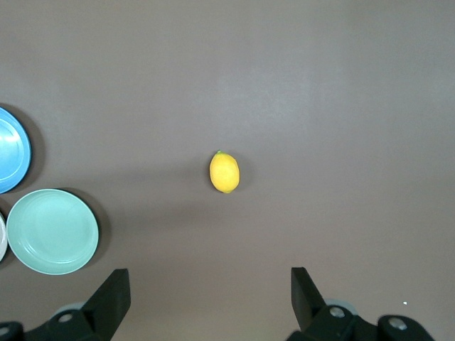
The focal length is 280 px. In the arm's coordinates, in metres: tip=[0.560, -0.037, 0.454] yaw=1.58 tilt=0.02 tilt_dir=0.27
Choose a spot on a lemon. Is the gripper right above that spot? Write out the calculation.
Lemon: at (225, 172)
Spot straight below the gripper: (221, 175)
Gap right in the image ≈ 0.008 m
Gap up in the image ≈ 0.006 m
Image right, in the arm's axes = (cos(yaw), sin(yaw)) = (cos(1.58), sin(1.58)) = (-0.009, 1.000)
Image up, in the arm's axes = (-sin(yaw), cos(yaw)) = (-1.000, -0.009)
Move = gap right * image right + gap up * image up = 0.008 * (-0.009, 1.000) + 0.006 * (-1.000, -0.009) = (-0.006, 0.008) m
New position = tip + move = (0.560, -0.037) + (-0.006, 0.008) = (0.554, -0.029) m
Distance to move = sqrt((-0.006)^2 + 0.008^2) = 0.010 m
Lined up (within 0.02 m)? 0.010 < 0.02, so yes
